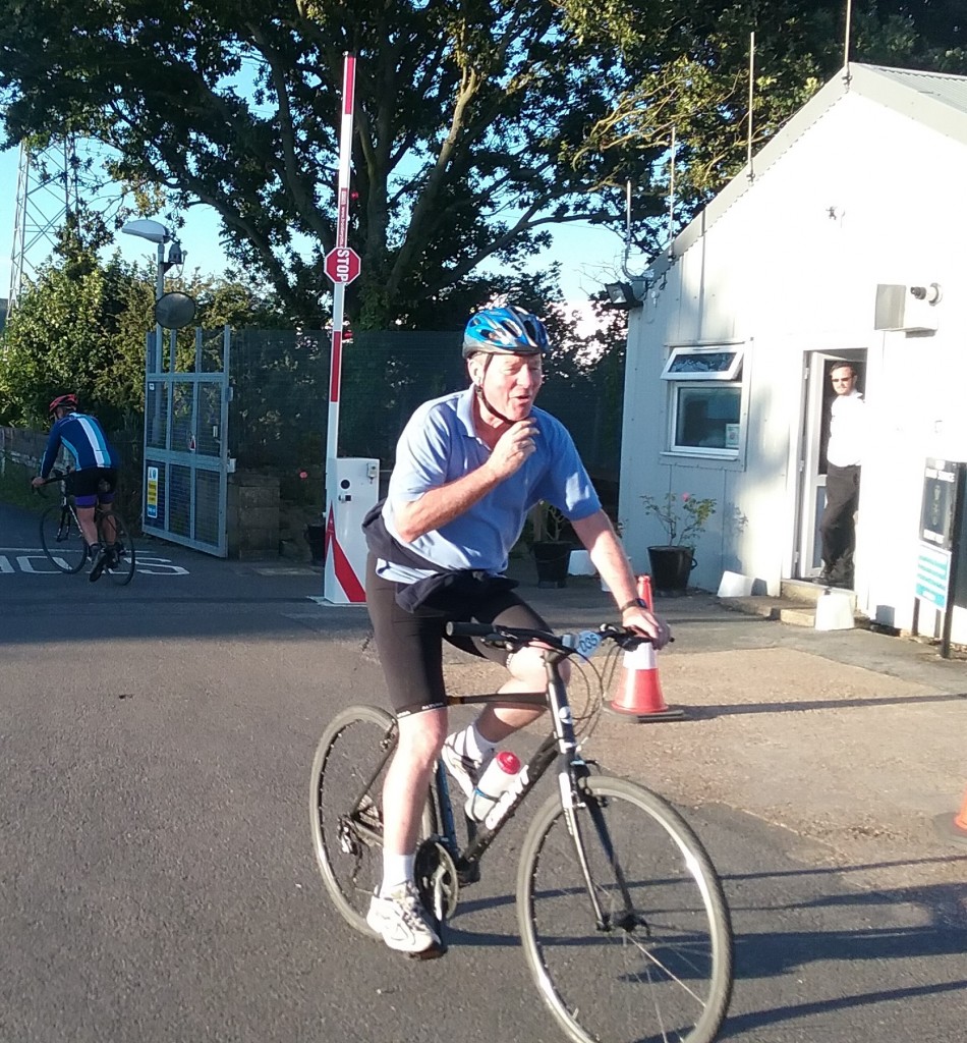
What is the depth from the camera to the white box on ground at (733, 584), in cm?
1192.2
